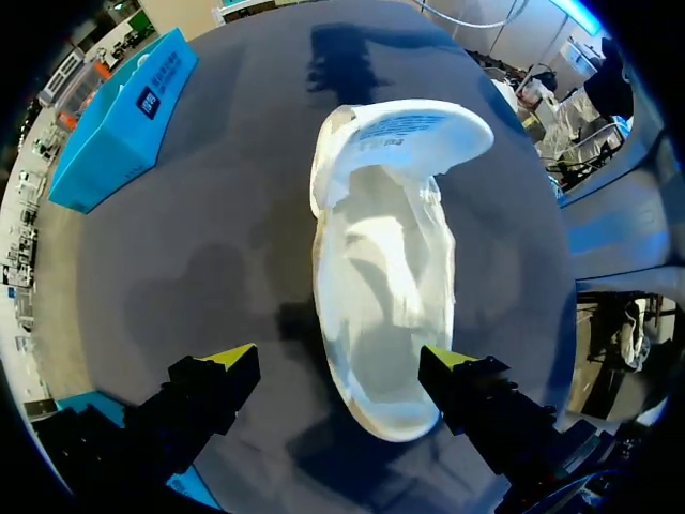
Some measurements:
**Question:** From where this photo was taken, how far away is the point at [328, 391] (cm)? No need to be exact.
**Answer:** Its depth is about 21 cm.

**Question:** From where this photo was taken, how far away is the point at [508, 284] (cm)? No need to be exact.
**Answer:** Its depth is about 21 cm.

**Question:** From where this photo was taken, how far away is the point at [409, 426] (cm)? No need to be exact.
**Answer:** Its depth is about 9 cm.

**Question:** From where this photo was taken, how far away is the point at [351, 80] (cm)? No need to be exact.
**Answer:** Its depth is about 26 cm.

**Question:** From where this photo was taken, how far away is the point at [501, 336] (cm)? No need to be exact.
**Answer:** Its depth is about 21 cm.

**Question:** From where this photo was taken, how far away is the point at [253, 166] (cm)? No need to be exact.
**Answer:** Its depth is about 24 cm.

